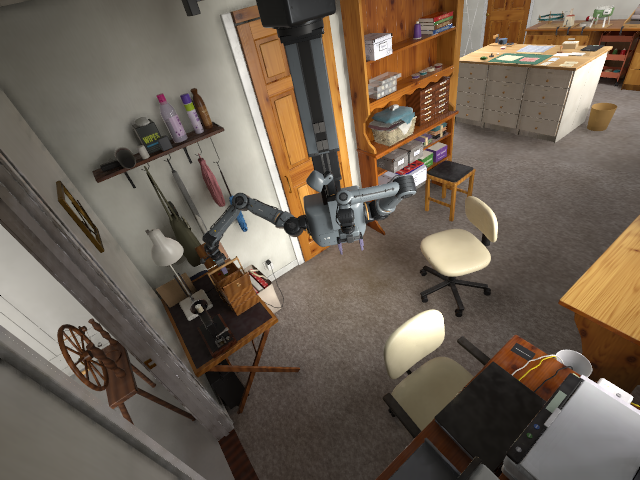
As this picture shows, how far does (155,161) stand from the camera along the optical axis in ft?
6.899

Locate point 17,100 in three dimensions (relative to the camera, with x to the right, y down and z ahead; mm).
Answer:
(-1484, -684, 1617)

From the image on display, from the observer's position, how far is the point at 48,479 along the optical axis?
42.1 centimetres

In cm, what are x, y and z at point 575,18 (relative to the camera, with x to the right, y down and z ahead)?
(410.5, -355.8, 529.5)

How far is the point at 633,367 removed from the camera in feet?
4.989

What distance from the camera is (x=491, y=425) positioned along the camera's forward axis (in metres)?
1.273

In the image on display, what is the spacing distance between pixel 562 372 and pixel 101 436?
165.9cm

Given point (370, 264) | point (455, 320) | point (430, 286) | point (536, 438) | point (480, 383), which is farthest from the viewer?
point (370, 264)

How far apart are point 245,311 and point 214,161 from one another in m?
1.075

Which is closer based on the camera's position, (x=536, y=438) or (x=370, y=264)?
(x=536, y=438)

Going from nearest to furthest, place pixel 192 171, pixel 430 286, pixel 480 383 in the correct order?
pixel 480 383
pixel 192 171
pixel 430 286

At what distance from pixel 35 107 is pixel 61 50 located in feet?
1.028

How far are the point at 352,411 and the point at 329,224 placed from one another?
1.231 m

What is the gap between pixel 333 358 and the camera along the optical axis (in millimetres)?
2423

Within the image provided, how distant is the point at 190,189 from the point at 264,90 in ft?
2.813

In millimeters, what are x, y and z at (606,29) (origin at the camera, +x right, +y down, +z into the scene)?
(4050, -2976, 4659)

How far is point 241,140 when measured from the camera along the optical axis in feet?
7.804

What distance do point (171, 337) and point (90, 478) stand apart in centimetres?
160.2

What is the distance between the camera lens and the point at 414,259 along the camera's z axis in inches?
119.45

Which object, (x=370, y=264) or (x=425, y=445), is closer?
(x=425, y=445)

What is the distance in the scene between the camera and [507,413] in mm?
1295

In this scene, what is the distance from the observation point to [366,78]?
248.2 cm

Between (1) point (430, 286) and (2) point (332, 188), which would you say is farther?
(1) point (430, 286)
